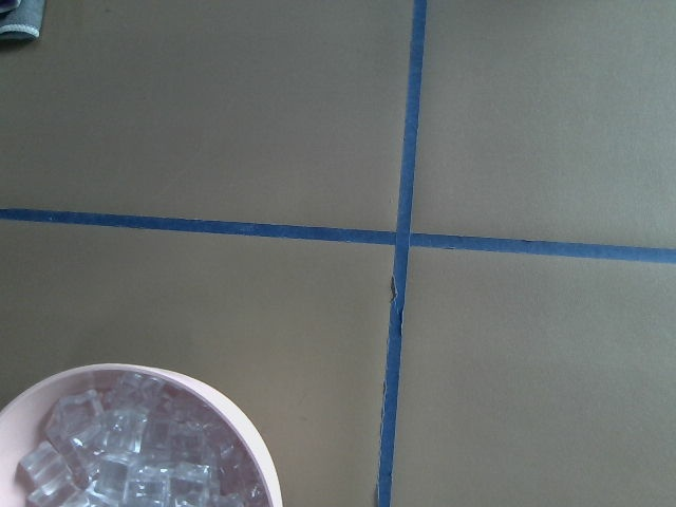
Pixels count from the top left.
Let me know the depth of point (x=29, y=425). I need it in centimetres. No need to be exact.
32 centimetres or so.
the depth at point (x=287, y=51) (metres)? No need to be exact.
The camera is 0.39 metres from point (x=287, y=51).
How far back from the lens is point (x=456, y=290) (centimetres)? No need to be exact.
Around 36 centimetres.
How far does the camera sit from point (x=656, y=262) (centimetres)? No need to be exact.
Roughly 35 centimetres.
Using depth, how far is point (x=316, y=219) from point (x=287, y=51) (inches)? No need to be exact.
About 5 inches, straight-line.
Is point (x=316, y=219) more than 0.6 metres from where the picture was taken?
no
